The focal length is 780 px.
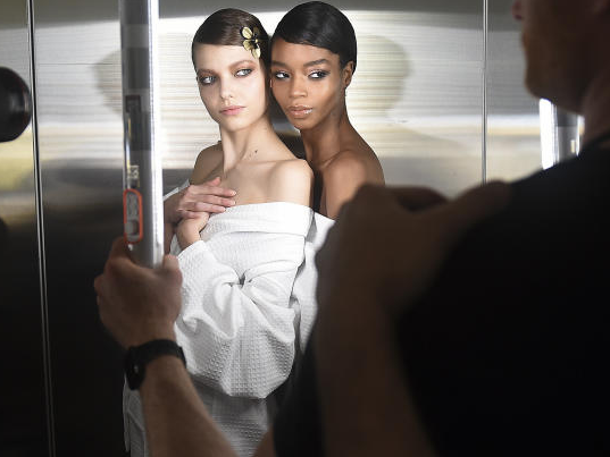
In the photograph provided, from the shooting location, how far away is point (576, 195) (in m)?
0.53

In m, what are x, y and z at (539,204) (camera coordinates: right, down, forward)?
(0.16, -0.02, 0.53)

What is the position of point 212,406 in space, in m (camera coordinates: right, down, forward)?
(-0.22, 0.42, 1.86)

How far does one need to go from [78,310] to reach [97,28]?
2.37 feet

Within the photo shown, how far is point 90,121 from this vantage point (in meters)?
1.98

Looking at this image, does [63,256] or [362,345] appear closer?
[362,345]

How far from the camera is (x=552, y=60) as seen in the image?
1.92 feet

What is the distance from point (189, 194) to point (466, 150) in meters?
0.77

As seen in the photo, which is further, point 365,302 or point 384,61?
point 384,61

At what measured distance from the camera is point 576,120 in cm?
140

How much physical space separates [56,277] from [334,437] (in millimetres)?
1602

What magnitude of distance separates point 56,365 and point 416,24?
1291 mm

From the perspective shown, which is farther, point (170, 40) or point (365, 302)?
point (170, 40)

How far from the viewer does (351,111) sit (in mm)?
2027

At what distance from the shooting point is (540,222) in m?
0.53

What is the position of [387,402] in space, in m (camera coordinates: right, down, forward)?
(0.05, 0.11, 0.52)

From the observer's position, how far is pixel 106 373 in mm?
2035

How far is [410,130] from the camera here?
6.85 feet

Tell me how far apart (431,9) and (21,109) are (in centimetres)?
150

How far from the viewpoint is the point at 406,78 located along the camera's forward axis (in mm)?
2052

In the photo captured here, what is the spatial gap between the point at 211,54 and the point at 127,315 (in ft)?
3.43
